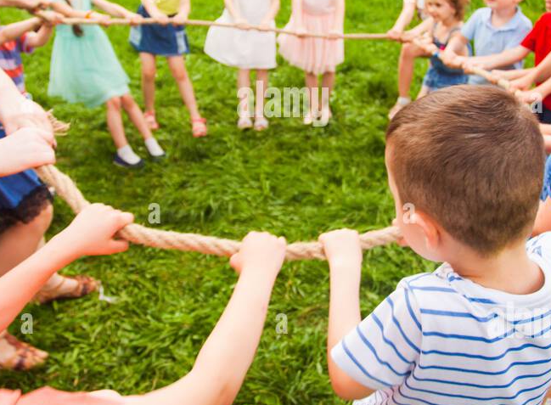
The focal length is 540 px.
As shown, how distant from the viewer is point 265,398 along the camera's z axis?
2971 mm

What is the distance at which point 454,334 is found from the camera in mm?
1291

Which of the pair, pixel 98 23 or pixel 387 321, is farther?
pixel 98 23

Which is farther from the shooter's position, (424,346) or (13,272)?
(13,272)

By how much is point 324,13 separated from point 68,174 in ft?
10.1

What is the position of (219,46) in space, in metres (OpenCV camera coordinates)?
(-0.60, -1.69, 5.66)

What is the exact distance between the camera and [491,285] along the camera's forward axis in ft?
4.45

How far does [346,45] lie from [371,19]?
106 cm

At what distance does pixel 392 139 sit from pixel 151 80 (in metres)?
4.63

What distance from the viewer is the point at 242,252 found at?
165cm

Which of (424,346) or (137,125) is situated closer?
(424,346)

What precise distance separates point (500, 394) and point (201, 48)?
7.13m

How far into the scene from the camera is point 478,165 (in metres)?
1.27

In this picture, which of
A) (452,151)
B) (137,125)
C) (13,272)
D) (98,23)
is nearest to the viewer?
(452,151)

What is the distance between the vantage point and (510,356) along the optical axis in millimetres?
1324

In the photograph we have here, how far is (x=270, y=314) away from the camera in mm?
3587

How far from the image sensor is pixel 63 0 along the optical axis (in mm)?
4807

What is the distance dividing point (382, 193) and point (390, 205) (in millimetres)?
168

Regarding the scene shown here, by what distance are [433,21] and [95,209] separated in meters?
4.03

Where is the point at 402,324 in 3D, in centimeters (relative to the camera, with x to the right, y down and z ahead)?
(30, 29, 132)

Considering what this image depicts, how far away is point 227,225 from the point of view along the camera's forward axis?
14.2 ft

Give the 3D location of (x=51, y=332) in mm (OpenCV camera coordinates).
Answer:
(-1351, 768, 3386)

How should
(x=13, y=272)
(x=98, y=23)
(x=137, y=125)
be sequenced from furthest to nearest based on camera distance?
(x=137, y=125)
(x=98, y=23)
(x=13, y=272)
